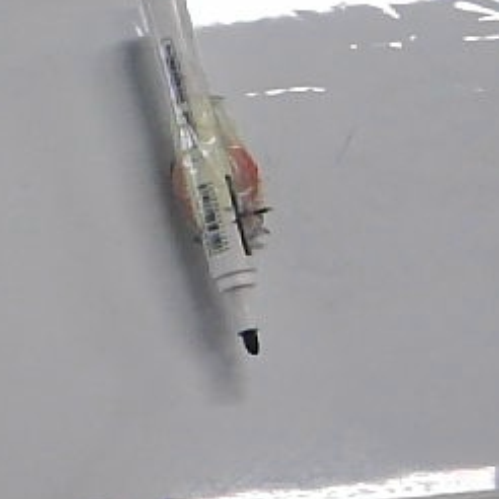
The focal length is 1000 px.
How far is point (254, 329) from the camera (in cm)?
31.8
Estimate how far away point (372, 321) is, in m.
0.338
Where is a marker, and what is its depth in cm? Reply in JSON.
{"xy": [216, 177], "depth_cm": 32.3}
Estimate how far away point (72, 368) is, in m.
0.329
